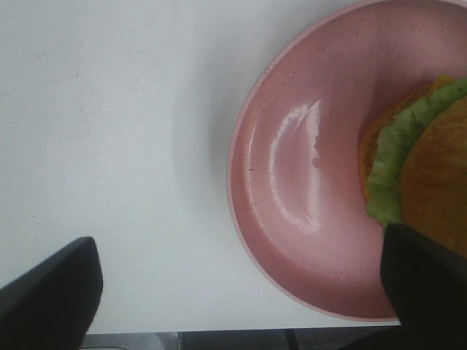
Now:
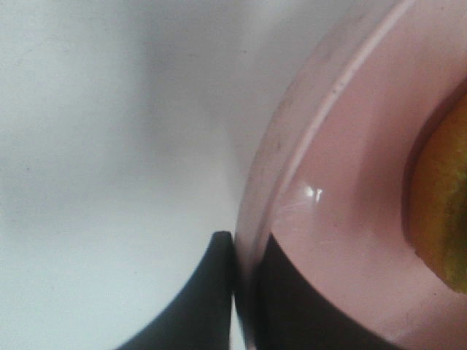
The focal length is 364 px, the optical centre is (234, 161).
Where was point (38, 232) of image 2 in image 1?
[135, 190]
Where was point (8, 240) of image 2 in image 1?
[119, 193]
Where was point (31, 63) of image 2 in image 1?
[138, 89]
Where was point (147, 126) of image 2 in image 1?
[203, 128]
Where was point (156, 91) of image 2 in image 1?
[209, 105]
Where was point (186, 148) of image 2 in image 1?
[228, 144]
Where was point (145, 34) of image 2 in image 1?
[203, 70]
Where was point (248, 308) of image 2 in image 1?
on the gripper
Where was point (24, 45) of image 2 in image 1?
[135, 79]
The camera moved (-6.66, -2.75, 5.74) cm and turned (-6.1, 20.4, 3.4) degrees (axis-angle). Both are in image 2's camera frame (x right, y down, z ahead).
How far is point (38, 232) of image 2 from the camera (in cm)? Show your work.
Same point in image 1: (135, 190)
Lens distortion: small
Corrected for the turn = (135, 190) rotated by (6.1, -20.4, -3.4) degrees = (-25, 164)
Parallax in y = 164 - 232 = -68 px
Pixels from centre = 164 - 161 = 3 px
Depth = (focal length · move down - pixels from centre · move ahead) / parallax = (364 · (-2.75) - 3 · 5.74) / (-68) = (-1001 - 17.22) / (-68) = -1018.22 / (-68) = 15.0 cm
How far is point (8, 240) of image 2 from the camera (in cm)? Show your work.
Same point in image 1: (119, 193)
Lens distortion: small
Corrected for the turn = (119, 193) rotated by (6.1, -20.4, -3.4) degrees = (-47, 169)
Parallax in y = 169 - 240 = -71 px
Pixels from centre = 169 - 161 = 8 px
Depth = (focal length · move down - pixels from centre · move ahead) / parallax = (364 · (-2.75) - 8 · 5.74) / (-71) = (-1001 - 45.92) / (-71) = -1046.92 / (-71) = 14.7 cm
